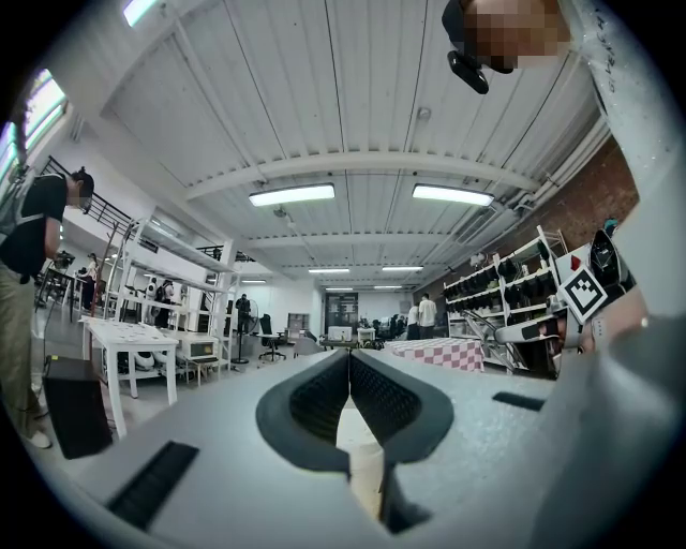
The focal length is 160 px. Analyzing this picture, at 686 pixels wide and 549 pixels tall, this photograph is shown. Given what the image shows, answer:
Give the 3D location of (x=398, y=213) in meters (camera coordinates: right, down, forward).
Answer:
(0.960, -1.068, 2.813)

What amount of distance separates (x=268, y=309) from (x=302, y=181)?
395.4 cm

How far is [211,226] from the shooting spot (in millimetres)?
2588

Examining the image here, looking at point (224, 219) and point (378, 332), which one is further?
point (378, 332)

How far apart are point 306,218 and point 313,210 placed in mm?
293

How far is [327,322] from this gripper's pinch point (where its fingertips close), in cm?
486.5

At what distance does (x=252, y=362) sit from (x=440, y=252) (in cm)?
539.2

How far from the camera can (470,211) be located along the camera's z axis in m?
2.468

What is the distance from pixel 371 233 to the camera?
3498 millimetres

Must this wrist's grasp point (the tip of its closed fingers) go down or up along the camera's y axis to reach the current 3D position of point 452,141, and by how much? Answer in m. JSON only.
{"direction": "up", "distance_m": 1.582}

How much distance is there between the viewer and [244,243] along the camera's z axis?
3.562 metres

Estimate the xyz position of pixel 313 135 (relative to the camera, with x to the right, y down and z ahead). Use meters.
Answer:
(-0.360, -1.510, 1.464)

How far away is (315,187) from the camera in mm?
1787

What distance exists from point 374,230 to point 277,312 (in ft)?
12.039

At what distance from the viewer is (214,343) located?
1.681 m

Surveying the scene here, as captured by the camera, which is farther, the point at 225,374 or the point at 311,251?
the point at 311,251

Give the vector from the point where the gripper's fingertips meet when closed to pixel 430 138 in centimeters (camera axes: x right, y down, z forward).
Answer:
(95.2, -157.1, 130.1)

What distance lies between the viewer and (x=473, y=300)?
2.821 meters

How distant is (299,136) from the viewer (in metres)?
1.466

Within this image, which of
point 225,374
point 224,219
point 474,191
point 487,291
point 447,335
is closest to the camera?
point 474,191

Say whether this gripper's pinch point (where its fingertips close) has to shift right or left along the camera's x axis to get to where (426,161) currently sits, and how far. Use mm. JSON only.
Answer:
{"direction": "right", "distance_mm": 928}

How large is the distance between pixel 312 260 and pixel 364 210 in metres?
2.530

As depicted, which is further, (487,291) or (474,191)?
(487,291)

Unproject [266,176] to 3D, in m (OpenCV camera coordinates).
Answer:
(-1.013, -1.215, 1.764)

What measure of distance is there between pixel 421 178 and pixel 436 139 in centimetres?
61.6

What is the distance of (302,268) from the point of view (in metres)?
4.778

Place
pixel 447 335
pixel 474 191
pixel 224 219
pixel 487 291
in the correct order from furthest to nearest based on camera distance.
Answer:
1. pixel 447 335
2. pixel 224 219
3. pixel 487 291
4. pixel 474 191
